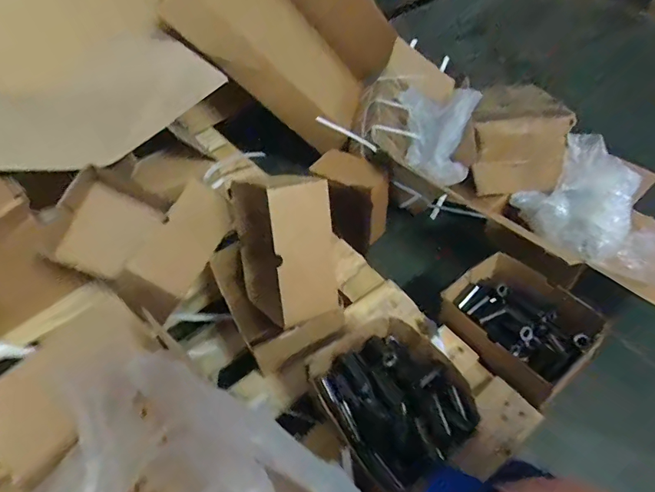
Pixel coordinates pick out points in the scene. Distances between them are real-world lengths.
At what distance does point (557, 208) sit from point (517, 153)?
0.655 feet

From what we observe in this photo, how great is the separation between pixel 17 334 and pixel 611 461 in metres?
0.886

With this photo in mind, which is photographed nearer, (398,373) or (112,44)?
(398,373)

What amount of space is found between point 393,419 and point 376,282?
0.284 metres

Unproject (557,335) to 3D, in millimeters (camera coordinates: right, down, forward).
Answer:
(352, 137, 659)

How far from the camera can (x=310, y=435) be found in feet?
1.988

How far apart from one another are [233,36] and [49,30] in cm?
34.8

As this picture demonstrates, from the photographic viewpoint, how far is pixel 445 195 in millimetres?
913

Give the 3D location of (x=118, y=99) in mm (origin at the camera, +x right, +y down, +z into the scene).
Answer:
(-438, -307, 907)

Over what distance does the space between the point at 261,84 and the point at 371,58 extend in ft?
1.149

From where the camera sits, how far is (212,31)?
2.941ft

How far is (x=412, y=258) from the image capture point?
965 millimetres

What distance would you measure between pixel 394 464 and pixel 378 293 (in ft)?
1.007

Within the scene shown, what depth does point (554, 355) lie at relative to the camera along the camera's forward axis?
0.644 meters

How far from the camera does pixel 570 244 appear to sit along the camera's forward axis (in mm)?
826

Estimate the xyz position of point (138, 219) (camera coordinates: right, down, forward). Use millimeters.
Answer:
(-312, -44, 714)

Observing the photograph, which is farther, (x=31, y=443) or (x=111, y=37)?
(x=111, y=37)

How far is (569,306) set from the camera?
672 mm

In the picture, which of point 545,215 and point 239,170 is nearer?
point 545,215

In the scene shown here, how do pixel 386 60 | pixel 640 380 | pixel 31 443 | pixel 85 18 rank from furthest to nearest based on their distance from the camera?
pixel 386 60 → pixel 85 18 → pixel 640 380 → pixel 31 443

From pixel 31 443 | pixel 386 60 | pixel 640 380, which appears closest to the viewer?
pixel 31 443

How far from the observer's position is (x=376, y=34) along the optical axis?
110.2cm

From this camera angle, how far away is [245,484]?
0.369m
